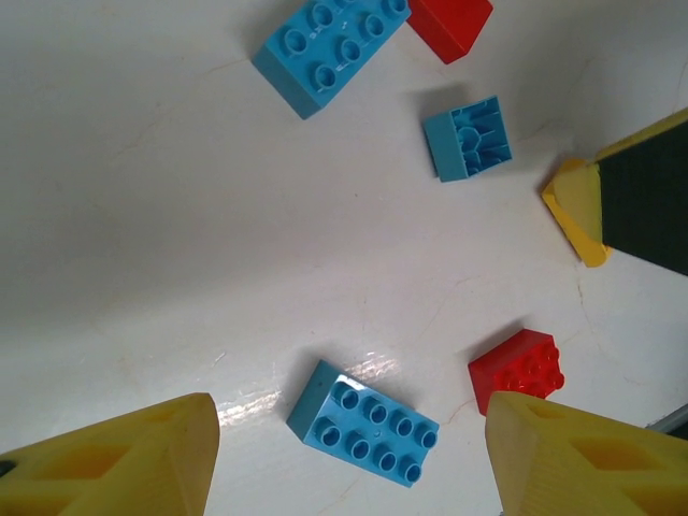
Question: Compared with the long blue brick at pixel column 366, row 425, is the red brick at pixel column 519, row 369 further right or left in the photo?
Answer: Right

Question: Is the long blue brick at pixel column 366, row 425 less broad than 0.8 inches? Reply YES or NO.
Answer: NO

